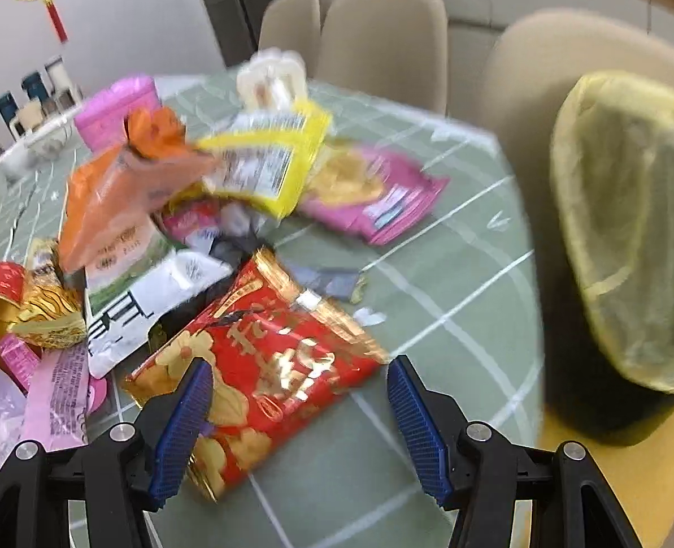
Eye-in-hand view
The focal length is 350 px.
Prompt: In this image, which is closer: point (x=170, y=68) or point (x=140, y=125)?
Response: point (x=140, y=125)

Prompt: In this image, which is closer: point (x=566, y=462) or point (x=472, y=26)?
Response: point (x=566, y=462)

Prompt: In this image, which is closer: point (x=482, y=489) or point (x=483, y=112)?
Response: point (x=482, y=489)

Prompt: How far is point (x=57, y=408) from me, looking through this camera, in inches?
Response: 4.0 inches

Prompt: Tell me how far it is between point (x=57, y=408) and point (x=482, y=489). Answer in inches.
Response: 6.0 inches

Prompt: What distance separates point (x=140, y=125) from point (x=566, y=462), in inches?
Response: 11.4 inches

